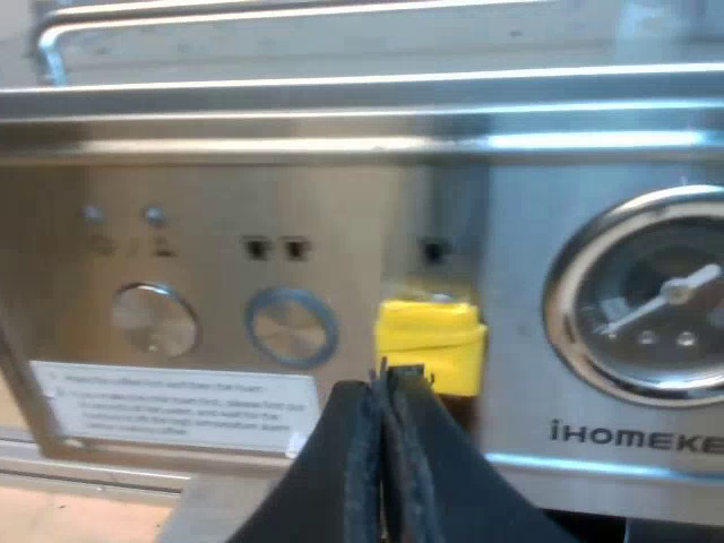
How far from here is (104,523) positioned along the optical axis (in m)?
0.46

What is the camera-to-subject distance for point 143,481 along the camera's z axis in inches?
19.01

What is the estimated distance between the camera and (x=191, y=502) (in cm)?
39.5

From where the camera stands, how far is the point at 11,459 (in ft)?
1.65

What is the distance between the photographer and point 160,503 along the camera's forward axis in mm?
468

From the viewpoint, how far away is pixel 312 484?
0.265ft

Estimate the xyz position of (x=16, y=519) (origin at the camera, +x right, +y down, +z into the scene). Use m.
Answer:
(-0.240, 0.160, 0.470)

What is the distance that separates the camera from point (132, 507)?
1.537 feet

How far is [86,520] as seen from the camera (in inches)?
18.23

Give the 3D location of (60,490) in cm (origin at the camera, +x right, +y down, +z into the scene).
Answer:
(-21.8, 14.5, 48.8)
